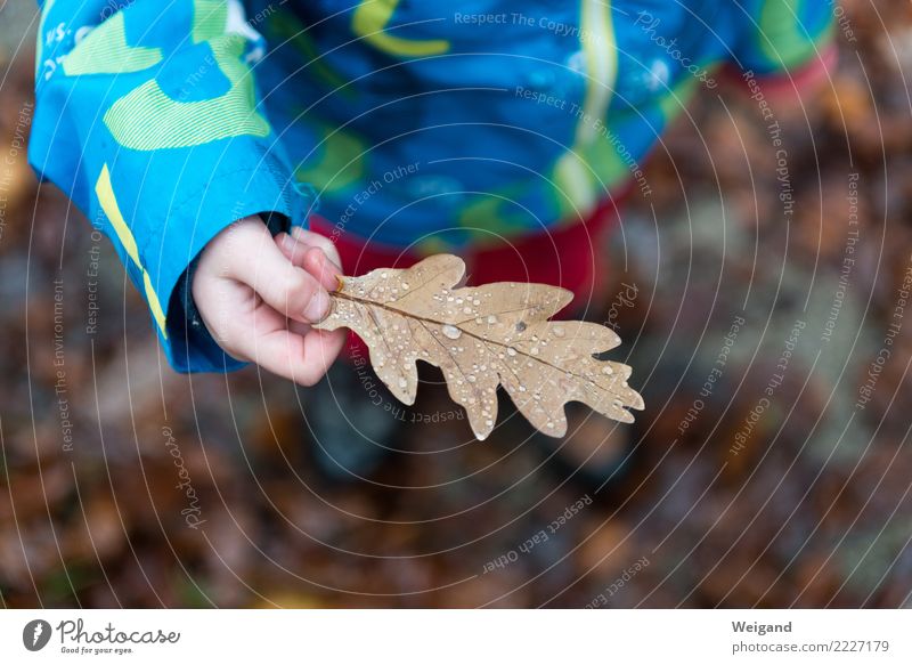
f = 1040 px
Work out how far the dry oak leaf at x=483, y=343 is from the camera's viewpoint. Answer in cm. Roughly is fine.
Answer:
The dry oak leaf at x=483, y=343 sits 37 centimetres from the camera.
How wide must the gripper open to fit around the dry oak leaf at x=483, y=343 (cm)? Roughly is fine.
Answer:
The dry oak leaf at x=483, y=343 is approximately 5 centimetres in width.
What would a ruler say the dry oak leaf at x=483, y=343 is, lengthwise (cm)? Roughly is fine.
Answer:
Measured along its longest side, the dry oak leaf at x=483, y=343 is about 12 centimetres.
